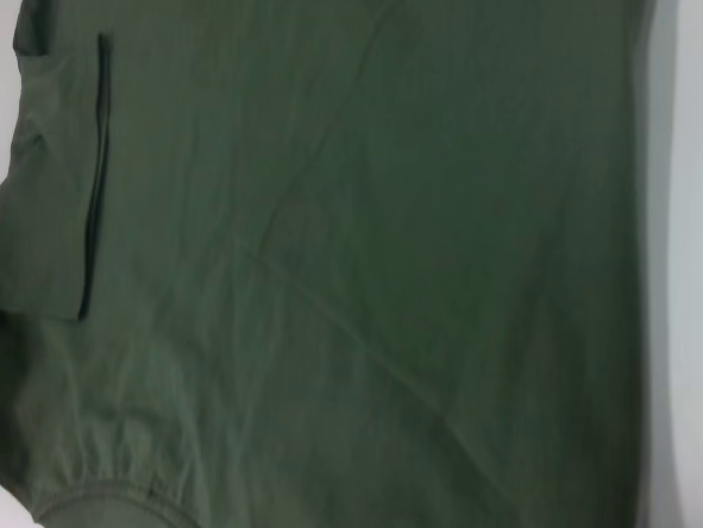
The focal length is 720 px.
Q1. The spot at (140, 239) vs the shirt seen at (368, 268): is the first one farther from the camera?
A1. Yes

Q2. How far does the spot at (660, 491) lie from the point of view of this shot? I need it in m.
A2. About 0.19 meters

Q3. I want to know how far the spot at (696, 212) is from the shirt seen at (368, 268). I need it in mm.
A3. About 119 millimeters

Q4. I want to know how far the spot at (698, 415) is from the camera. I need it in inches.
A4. About 7 inches

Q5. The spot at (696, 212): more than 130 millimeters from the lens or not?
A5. Yes

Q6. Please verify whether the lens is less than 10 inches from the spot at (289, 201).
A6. No

